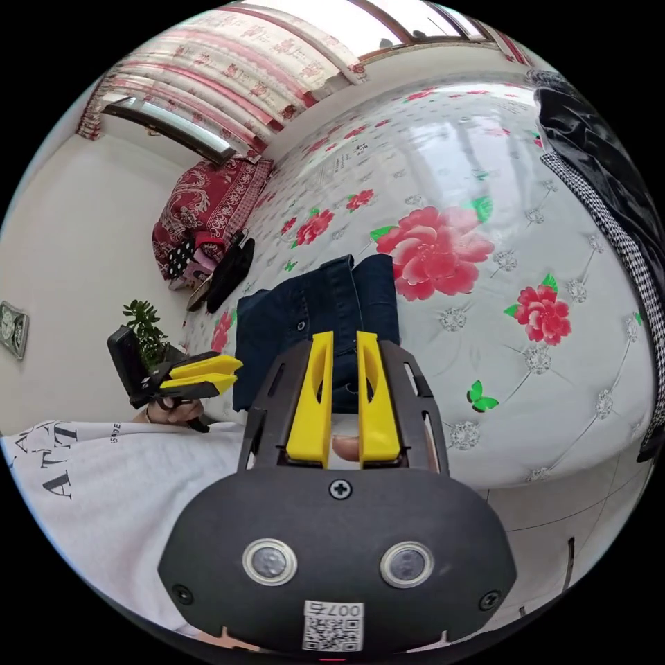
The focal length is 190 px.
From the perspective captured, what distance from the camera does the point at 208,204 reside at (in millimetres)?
1131

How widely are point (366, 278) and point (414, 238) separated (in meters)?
0.154

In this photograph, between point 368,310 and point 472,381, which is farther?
point 368,310

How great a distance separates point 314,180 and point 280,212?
0.838 feet

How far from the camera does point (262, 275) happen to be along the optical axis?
76.2 centimetres

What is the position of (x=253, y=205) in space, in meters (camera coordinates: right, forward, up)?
(-0.747, 1.446, 1.235)

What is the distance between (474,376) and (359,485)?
0.867 ft

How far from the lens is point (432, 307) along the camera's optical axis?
0.300 meters

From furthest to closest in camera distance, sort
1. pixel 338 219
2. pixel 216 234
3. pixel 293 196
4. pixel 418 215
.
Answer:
1. pixel 216 234
2. pixel 293 196
3. pixel 338 219
4. pixel 418 215

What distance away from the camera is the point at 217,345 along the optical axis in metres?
0.842

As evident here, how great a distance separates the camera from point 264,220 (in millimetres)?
1049

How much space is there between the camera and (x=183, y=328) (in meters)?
1.500

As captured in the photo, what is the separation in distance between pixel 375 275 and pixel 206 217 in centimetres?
155.9

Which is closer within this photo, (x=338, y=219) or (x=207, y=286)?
(x=338, y=219)

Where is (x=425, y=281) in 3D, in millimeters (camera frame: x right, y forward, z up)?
(166, 322, 106)

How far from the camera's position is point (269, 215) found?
101.5cm

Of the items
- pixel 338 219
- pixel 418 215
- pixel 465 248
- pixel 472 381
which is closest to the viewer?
pixel 472 381

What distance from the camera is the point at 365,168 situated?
1.882 feet

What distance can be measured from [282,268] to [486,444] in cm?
73.3

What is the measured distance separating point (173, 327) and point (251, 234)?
116.2 centimetres

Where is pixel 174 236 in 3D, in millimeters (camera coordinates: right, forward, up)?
(-1323, 1128, 846)

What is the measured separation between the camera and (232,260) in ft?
3.063
